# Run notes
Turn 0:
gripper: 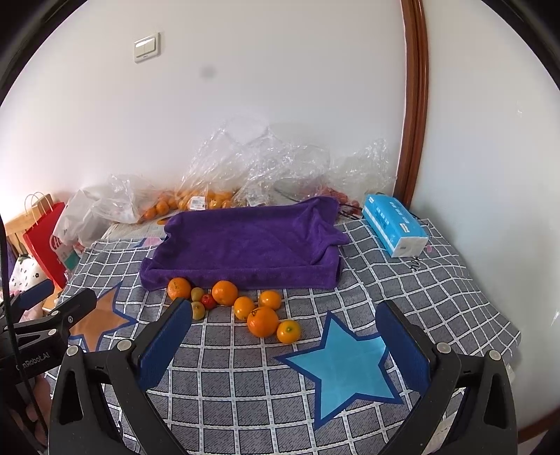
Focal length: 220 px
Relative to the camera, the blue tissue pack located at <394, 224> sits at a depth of 38.1 cm.
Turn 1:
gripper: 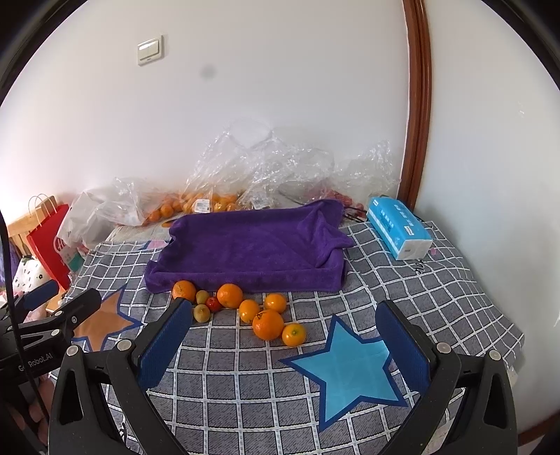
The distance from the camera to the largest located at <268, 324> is 26.4 cm.
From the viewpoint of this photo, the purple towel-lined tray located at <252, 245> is 44.2 cm away.
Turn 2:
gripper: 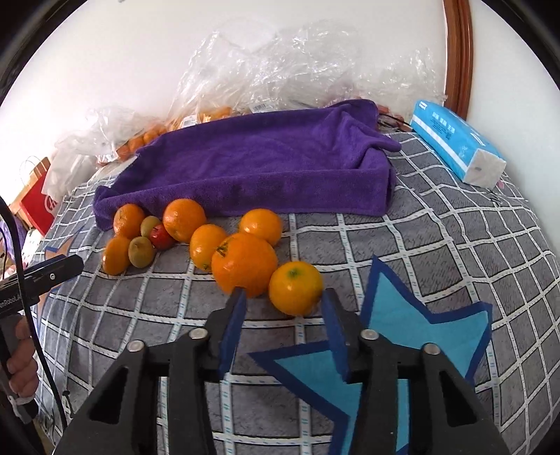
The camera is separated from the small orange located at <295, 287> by 11.4 cm.
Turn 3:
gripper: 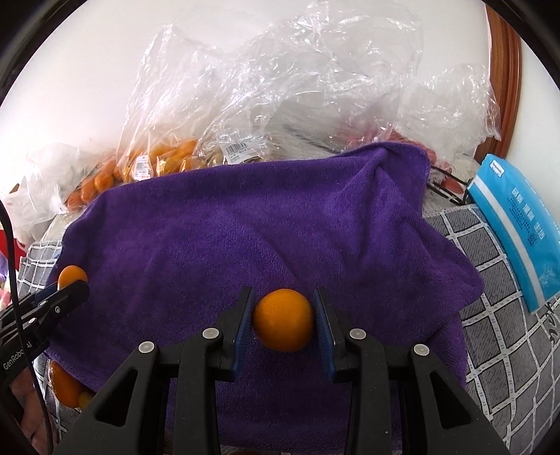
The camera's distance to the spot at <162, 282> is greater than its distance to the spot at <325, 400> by 5.9 cm.
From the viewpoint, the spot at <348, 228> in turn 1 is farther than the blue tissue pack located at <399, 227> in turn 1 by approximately 10.0 cm.
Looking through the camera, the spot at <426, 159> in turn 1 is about 53.9 cm away.
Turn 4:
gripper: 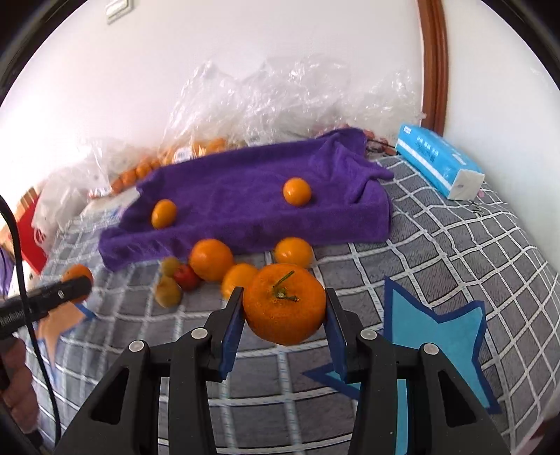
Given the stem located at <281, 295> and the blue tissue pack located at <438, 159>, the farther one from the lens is the blue tissue pack.
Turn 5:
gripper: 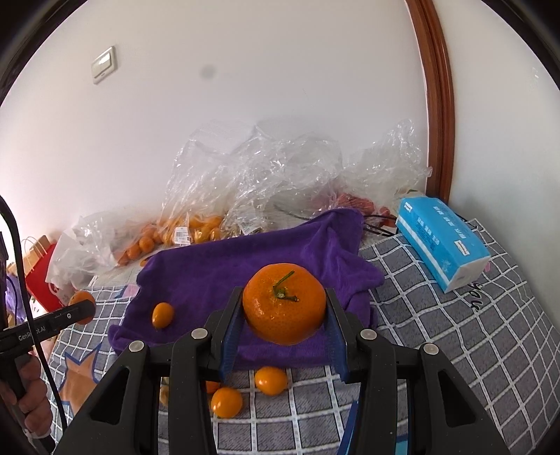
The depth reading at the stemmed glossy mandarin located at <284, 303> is 9.2 cm.
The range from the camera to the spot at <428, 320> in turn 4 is 13.8 cm.
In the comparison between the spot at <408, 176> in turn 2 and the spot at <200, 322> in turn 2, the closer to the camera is the spot at <200, 322> in turn 2.
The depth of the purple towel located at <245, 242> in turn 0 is 44.2 cm.
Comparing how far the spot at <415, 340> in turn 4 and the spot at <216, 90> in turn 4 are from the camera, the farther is the spot at <216, 90> in turn 4.
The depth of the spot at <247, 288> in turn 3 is 11.2 cm.
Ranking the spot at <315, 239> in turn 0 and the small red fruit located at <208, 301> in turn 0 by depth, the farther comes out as the spot at <315, 239> in turn 0.
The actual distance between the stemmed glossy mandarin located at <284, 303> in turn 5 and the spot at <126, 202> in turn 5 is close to 60.2 cm.
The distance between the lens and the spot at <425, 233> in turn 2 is 15.0 cm.
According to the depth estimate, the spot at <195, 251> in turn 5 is 36.6 cm from the camera.
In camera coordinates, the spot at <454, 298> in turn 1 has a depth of 28.9 cm.
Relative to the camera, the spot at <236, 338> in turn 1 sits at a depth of 27.7 cm.
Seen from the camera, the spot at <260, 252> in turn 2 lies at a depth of 13.1 cm.
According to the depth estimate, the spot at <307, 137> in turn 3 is 21.1 cm from the camera.
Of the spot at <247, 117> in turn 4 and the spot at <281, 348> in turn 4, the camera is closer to the spot at <281, 348> in turn 4.
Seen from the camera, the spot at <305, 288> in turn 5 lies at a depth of 10.0 cm.
